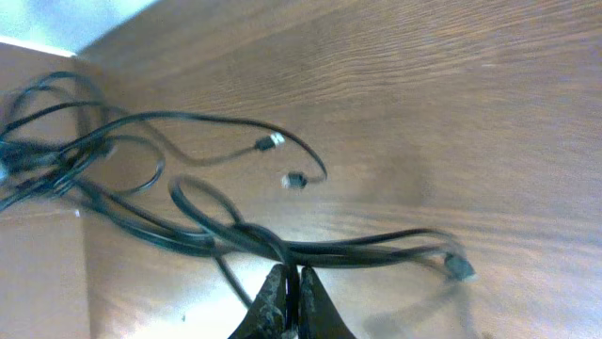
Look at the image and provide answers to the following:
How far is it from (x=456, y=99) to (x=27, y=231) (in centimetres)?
95.0

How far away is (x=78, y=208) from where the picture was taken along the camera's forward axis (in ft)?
2.705

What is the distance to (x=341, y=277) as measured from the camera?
37.1 centimetres

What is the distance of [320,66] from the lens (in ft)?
1.231

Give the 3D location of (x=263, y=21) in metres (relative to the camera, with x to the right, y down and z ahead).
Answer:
(-0.048, -0.206, 0.424)

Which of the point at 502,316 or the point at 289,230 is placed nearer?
the point at 502,316

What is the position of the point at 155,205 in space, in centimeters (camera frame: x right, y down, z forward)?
(-28.2, 7.3, 60.2)

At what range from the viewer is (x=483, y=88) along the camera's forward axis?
0.278 meters

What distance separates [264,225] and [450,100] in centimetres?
28.4

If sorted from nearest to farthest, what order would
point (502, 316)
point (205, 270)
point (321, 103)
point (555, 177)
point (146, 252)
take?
point (555, 177) < point (502, 316) < point (321, 103) < point (205, 270) < point (146, 252)

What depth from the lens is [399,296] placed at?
0.331m

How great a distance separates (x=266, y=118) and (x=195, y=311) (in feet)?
1.217

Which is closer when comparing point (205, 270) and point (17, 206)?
point (205, 270)

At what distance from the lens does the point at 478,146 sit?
0.283 m

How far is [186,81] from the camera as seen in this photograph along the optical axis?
1.735 feet

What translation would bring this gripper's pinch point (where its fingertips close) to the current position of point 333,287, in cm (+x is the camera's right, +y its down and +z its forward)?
(4.4, 11.2, 28.3)

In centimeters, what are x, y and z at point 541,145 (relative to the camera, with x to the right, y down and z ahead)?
(20.6, -2.0, 25.6)

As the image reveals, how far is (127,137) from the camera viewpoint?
655 mm

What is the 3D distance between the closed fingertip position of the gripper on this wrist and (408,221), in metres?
0.256

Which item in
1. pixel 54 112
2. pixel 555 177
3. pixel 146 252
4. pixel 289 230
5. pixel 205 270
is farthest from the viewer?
pixel 54 112

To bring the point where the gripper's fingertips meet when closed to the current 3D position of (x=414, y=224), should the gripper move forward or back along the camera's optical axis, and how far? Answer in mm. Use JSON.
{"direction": "forward", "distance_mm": 224}

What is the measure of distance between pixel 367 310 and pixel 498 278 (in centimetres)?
14.3

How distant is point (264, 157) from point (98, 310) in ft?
2.287

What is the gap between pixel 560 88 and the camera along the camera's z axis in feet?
0.812

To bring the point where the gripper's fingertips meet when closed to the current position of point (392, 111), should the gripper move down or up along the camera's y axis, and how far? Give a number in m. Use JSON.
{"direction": "up", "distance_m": 0.096}

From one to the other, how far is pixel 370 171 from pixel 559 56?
0.623ft

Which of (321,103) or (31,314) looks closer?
(321,103)
